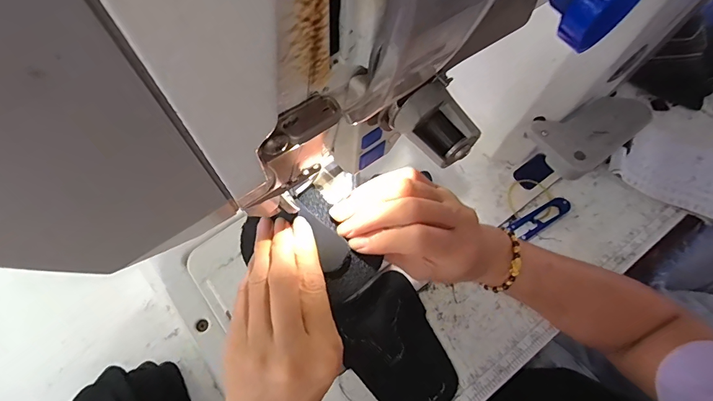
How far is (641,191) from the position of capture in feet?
1.482

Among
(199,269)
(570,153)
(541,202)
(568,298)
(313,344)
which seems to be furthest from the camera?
(541,202)

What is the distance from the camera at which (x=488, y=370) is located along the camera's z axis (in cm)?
38.3

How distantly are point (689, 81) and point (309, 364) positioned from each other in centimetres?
57.6

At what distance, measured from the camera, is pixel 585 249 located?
16.92 inches

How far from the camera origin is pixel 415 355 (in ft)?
1.285

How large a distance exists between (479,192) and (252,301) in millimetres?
315

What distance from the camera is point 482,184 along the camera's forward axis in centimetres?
46.4

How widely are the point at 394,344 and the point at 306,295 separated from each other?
0.665ft

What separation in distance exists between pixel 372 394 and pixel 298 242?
21.1 centimetres

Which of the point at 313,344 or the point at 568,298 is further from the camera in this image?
the point at 568,298

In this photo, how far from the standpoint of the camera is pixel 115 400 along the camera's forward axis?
1.070 ft

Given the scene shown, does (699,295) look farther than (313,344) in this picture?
Yes

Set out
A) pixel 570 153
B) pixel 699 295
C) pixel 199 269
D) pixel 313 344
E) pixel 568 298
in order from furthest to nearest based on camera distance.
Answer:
pixel 699 295 → pixel 199 269 → pixel 570 153 → pixel 568 298 → pixel 313 344

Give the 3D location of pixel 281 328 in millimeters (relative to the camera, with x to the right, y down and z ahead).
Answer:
(-40, 67, 212)

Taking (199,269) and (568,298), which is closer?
(568,298)

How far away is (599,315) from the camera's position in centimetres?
34.8

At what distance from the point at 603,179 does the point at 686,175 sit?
0.287ft

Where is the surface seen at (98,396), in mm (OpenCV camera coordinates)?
(-211, 160, 329)

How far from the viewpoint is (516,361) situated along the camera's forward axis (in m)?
0.385

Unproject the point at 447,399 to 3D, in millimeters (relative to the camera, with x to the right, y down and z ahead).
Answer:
(84, 184, 371)

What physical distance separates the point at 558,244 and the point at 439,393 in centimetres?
20.4

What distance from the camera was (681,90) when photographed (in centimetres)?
50.0
